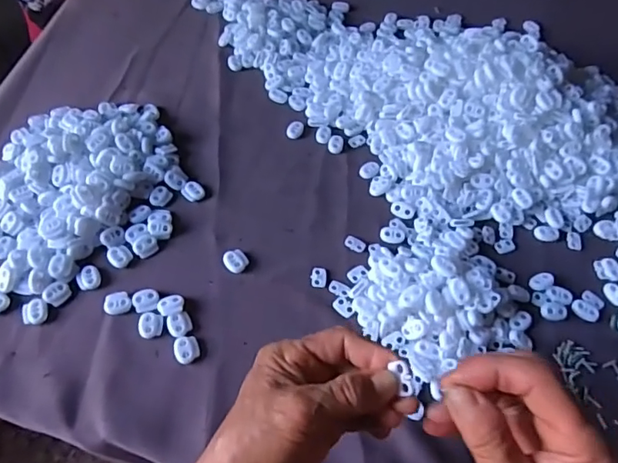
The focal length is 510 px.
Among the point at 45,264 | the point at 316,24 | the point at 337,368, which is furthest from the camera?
the point at 316,24

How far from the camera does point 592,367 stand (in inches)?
17.34

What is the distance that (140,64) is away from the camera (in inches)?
23.29

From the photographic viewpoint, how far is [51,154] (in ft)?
1.591

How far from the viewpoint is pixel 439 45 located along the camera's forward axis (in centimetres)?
58.2

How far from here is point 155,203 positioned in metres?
0.486

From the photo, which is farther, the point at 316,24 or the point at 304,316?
the point at 316,24

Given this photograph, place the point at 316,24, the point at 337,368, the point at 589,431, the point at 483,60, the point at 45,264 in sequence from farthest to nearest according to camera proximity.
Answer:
the point at 316,24, the point at 483,60, the point at 45,264, the point at 337,368, the point at 589,431

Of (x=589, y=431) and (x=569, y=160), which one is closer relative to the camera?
(x=589, y=431)

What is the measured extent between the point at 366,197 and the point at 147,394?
0.891ft

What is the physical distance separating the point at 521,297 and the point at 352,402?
0.259 metres

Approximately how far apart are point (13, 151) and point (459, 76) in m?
0.463

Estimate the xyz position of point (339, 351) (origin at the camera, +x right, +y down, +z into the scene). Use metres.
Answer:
(0.017, 0.068, 0.293)

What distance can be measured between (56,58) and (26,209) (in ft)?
0.748

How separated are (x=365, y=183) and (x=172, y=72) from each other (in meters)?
0.265

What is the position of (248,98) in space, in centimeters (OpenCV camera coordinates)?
(-6.9, -15.0, 57.5)

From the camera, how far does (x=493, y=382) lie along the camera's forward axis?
0.258 m

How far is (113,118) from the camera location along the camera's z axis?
52.4 cm

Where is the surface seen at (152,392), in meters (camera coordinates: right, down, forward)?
(-0.122, 0.126, 0.395)

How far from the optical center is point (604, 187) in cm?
52.3

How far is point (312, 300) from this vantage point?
45.2 centimetres

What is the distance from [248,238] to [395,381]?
238 millimetres

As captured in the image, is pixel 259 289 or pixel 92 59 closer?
pixel 259 289
